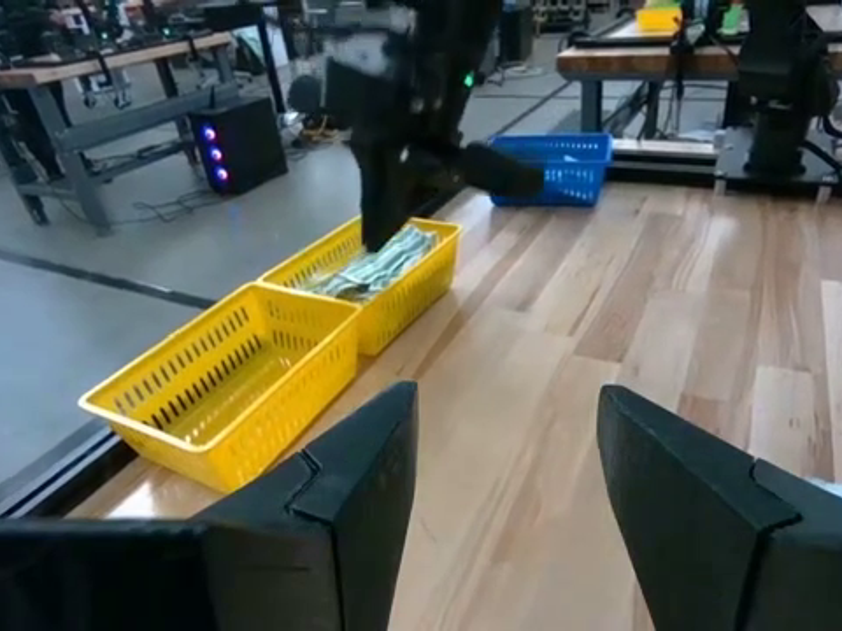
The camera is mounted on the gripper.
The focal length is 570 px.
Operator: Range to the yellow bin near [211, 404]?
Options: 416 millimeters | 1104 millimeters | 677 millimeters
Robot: 416 millimeters
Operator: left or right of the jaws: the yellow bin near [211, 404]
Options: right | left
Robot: left
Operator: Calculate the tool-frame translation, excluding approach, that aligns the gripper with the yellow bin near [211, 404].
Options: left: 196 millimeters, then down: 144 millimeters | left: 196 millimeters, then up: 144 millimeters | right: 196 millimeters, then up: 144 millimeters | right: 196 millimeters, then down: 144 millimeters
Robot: left: 196 millimeters, then down: 144 millimeters
